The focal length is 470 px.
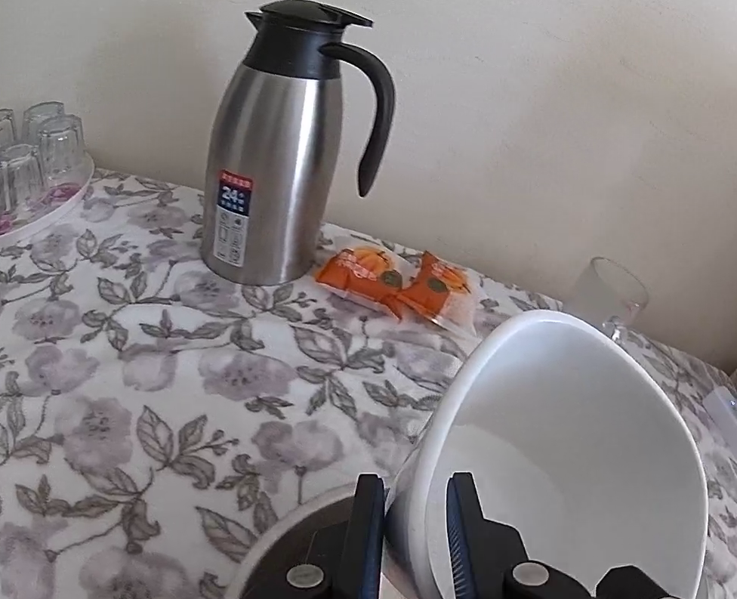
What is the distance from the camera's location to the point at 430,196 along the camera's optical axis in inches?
22.96

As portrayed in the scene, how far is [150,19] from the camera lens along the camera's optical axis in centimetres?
47.5

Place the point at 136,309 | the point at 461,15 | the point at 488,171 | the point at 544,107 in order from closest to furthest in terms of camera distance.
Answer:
the point at 136,309, the point at 461,15, the point at 544,107, the point at 488,171

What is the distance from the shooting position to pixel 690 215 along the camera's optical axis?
52.8 cm

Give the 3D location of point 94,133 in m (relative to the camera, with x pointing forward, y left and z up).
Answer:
(0.570, 0.404, 0.258)

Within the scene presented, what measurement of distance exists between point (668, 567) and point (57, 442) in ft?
1.243

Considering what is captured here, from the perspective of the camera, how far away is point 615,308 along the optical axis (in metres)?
0.433

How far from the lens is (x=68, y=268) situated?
419 millimetres

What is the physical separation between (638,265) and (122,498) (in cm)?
67.0

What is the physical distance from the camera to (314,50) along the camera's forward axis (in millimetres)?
351

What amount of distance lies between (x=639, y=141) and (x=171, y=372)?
1.897 ft

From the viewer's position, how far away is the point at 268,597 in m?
0.065

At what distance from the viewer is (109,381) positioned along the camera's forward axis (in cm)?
33.0

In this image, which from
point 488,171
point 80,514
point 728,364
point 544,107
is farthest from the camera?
point 728,364

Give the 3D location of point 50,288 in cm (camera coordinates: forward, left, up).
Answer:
(39.2, 32.3, 2.4)

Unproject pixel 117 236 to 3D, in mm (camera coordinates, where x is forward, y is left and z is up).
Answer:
(476, 288, 81)

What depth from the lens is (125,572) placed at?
0.228m

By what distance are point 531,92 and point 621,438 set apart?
46.3cm

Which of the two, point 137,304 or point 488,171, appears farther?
point 488,171

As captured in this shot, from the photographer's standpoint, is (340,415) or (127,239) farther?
(127,239)

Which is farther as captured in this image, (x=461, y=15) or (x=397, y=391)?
(x=461, y=15)

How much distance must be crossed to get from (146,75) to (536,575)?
663mm

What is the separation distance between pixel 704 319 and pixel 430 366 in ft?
1.706
